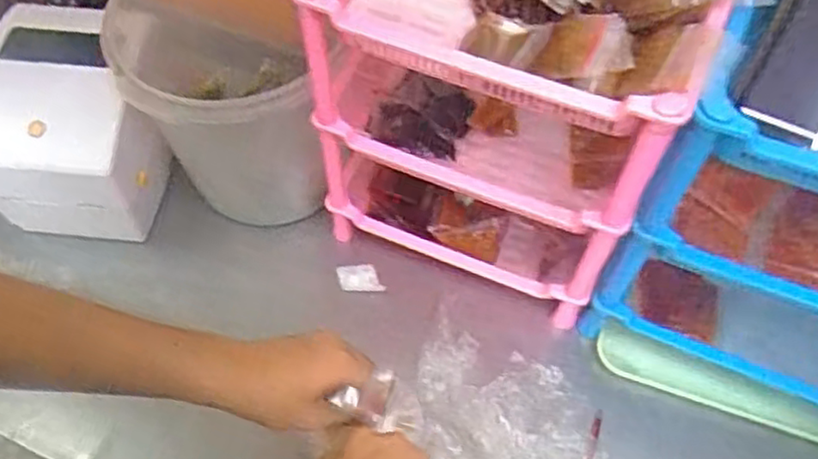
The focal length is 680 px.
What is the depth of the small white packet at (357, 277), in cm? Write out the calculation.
Endpoints: (336, 279), (380, 279)
True size ≈ 5.0 cm
Size in pixels = 380 − 336 = 44 px
Distance = focal length × true size / size in pixels = 680 × 5.0 / 44 = 77.3 cm
